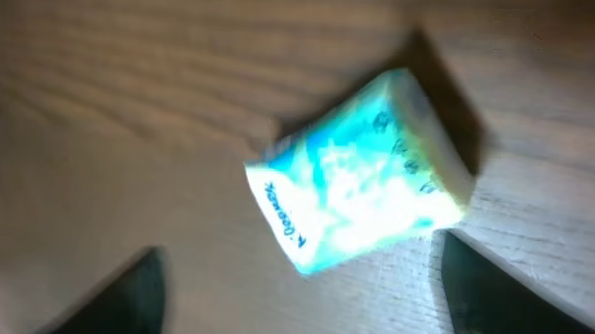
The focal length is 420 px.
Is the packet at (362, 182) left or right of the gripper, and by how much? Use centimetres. right by 2.3 centimetres
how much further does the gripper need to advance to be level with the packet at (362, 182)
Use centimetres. 4.4 centimetres
